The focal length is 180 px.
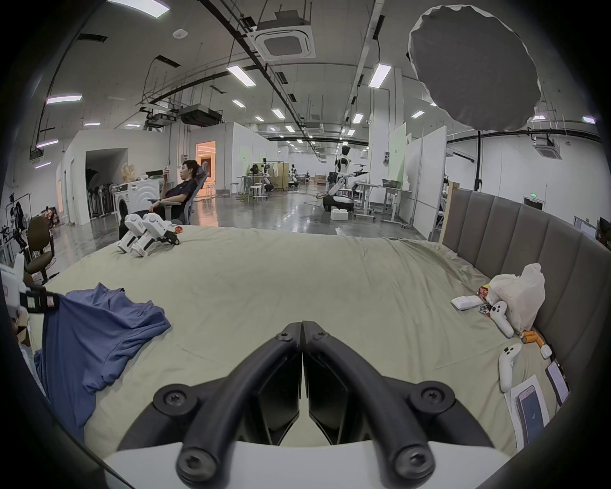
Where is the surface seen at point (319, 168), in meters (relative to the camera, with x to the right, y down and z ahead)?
(0.510, -2.873, 6.434)

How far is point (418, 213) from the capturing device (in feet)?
9.26

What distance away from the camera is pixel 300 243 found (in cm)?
82.5

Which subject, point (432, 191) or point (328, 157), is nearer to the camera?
point (432, 191)

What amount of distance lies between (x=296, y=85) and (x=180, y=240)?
7.24 meters

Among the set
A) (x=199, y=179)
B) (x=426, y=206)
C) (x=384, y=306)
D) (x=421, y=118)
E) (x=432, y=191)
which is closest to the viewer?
(x=384, y=306)

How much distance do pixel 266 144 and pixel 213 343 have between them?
297.79 inches

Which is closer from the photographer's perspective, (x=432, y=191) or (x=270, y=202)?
(x=432, y=191)

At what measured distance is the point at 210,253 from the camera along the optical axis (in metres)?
0.67

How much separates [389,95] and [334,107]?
2.37 metres

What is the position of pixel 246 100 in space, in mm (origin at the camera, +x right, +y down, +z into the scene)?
(-2328, -5657, 5372)

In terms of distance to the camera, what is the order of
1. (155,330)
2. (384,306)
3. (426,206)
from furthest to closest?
(426,206) > (384,306) > (155,330)

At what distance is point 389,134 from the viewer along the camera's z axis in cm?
468.7

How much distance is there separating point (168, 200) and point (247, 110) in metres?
6.83

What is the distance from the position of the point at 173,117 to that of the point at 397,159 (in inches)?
309.45

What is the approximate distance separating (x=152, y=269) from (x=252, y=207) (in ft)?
13.35

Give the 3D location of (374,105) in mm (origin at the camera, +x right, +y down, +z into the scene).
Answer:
(2234, -4554, 4468)

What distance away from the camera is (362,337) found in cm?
33.8

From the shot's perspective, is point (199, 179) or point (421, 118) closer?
point (199, 179)

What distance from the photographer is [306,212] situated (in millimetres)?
3963

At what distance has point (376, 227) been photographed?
3073 mm

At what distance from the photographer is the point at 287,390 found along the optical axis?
0.240ft

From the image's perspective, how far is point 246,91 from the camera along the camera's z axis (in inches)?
192.79
